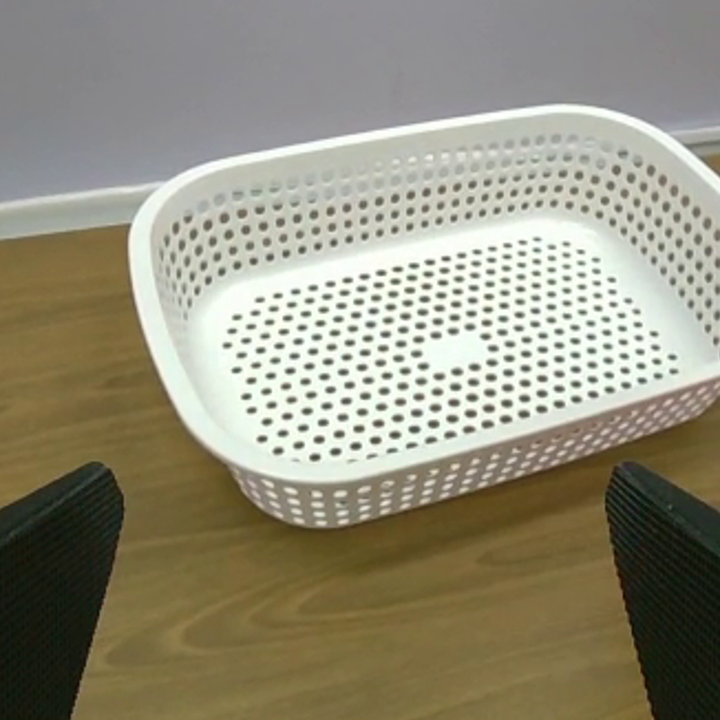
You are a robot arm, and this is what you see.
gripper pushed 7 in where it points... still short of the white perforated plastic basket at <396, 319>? yes
